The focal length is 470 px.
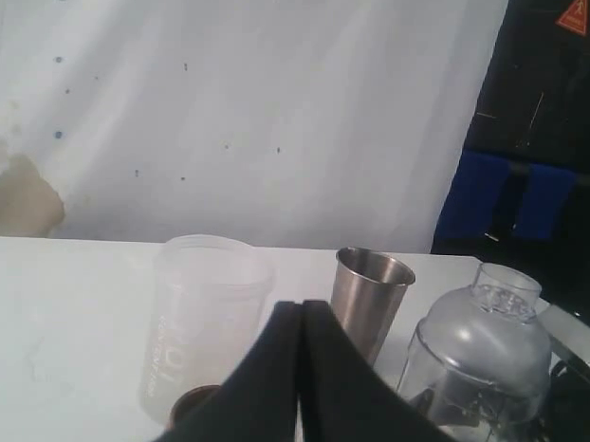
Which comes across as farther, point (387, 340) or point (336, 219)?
point (336, 219)

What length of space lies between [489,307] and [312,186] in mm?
567

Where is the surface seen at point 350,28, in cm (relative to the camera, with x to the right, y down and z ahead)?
(9.2, -32.0, 77.0)

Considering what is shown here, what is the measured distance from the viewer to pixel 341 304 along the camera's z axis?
494 millimetres

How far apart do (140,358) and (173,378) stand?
108mm

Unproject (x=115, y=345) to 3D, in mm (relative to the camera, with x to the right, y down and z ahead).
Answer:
(-181, 125, 478)

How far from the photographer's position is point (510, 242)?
1.766m

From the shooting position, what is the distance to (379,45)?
0.802 meters

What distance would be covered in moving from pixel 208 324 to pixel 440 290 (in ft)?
1.826

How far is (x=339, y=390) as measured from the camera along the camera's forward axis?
77mm

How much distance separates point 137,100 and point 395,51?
44.7 cm

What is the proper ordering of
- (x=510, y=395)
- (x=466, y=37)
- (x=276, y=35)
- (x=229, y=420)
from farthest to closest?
(x=466, y=37)
(x=276, y=35)
(x=510, y=395)
(x=229, y=420)

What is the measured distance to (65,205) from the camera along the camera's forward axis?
2.289 ft

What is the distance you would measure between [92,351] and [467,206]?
1384mm

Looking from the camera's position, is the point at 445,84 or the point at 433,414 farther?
the point at 445,84

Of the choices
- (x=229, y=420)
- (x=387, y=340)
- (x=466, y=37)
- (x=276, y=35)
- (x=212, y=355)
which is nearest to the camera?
(x=229, y=420)

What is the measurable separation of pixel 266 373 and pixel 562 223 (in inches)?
80.73

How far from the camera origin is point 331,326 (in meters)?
0.100

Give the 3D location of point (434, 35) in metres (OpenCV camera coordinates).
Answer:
(0.253, -0.336, 0.840)

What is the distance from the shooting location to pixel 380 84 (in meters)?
0.833

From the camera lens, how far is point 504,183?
5.306 ft

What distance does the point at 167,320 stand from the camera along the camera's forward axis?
369 mm

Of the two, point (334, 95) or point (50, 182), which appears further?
point (334, 95)
